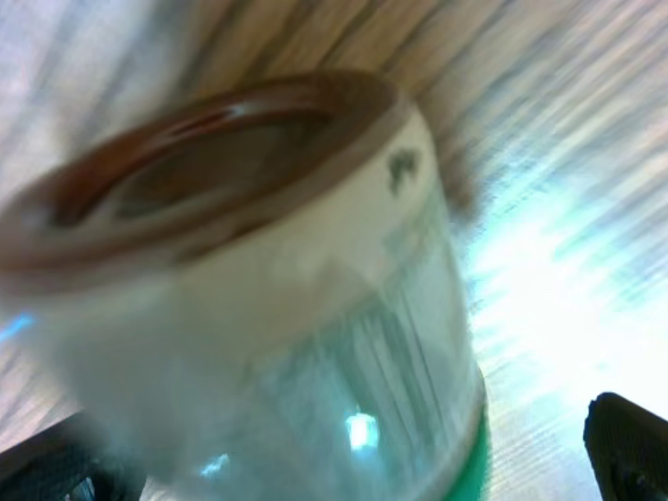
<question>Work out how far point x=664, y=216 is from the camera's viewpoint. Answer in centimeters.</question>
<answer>11.3</answer>
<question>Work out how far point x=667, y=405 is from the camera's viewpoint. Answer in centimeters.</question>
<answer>15.8</answer>
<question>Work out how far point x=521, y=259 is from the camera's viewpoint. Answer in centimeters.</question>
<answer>12.0</answer>
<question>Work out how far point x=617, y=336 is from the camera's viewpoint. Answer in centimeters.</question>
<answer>13.7</answer>
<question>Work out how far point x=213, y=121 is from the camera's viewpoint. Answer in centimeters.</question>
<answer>9.6</answer>
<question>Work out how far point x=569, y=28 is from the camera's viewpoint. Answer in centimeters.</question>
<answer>8.8</answer>
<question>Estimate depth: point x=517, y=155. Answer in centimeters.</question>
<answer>10.4</answer>
